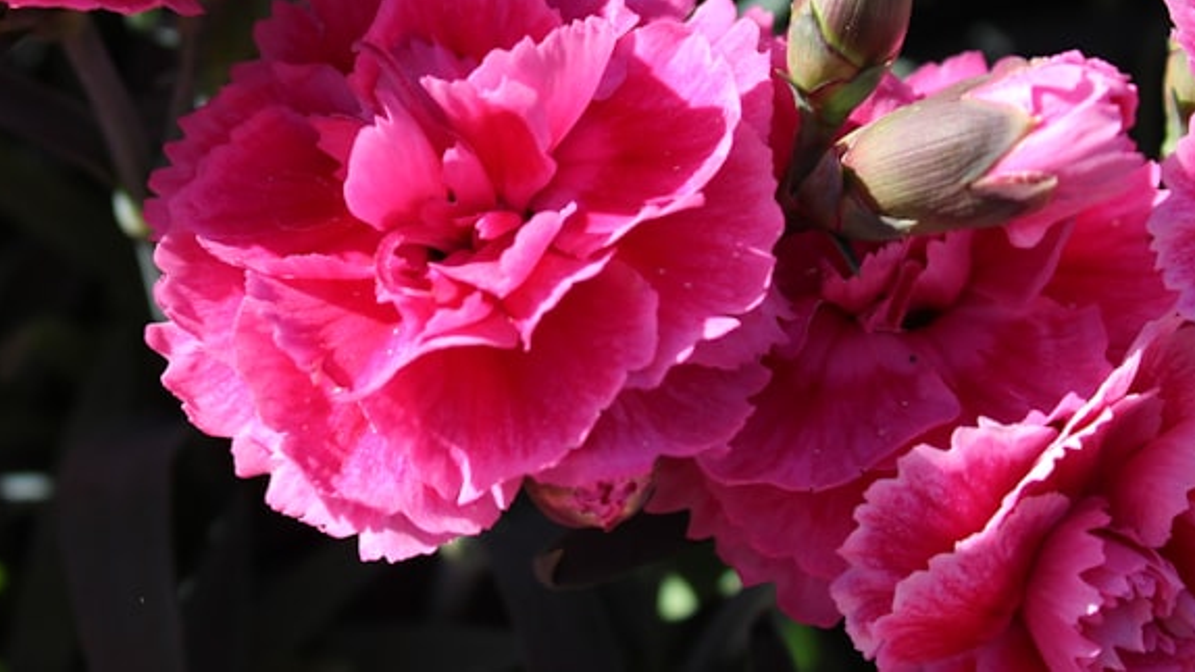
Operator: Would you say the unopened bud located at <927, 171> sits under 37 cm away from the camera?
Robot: yes
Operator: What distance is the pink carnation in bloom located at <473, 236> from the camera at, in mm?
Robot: around 196 mm
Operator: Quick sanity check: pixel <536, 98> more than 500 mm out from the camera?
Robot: no
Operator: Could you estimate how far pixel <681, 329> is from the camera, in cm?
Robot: around 18.6 cm
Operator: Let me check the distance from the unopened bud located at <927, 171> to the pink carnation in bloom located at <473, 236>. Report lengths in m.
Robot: around 0.030 m
